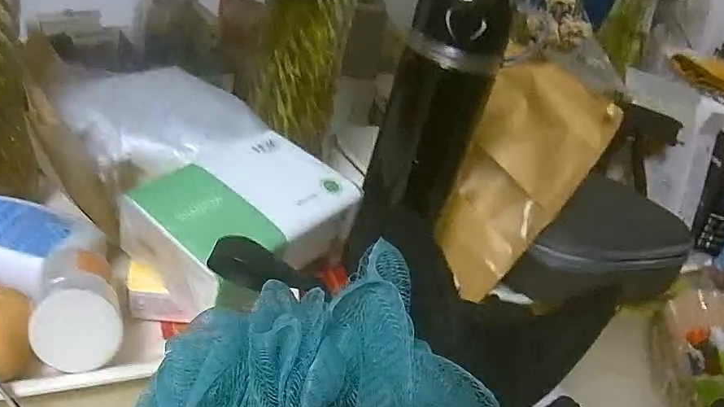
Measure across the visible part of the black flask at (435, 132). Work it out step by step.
True size ≈ 5.8 cm
Endpoints: (385, 117), (469, 142)
Apparent size = √((469 − 385)² + (142 − 117)²) = 88 px
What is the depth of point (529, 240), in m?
0.438
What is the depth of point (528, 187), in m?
0.447
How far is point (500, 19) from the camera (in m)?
0.328
